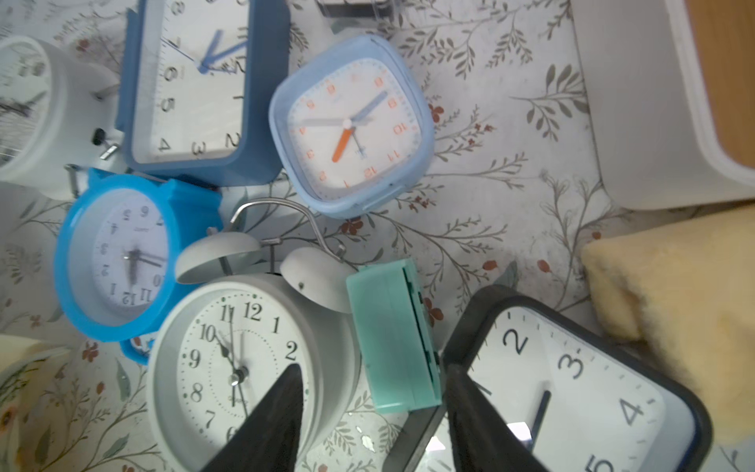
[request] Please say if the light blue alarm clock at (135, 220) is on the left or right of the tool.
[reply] left
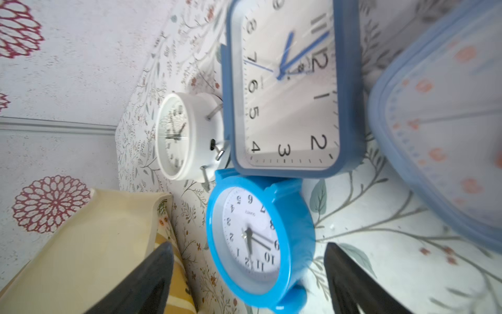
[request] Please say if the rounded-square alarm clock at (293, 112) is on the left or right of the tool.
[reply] right
